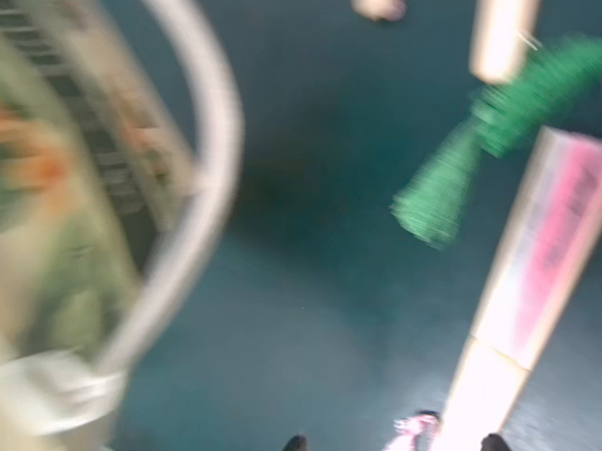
Estimate the real-world distance between the pink fan @ <543, 249> and point <358, 282>. Tell me briefly. That's roughly 0.124 m.
Please report the distance between the lens and the pink fan @ <543, 249>. Tell me briefly. I'd say 0.185 m.
Estimate the distance that separates point <8, 11> and point <337, 402>. Tell me briefly. roughly 0.257 m
What's the distance from my viewpoint to point <8, 11>? Tell me briefly. 0.189 m.
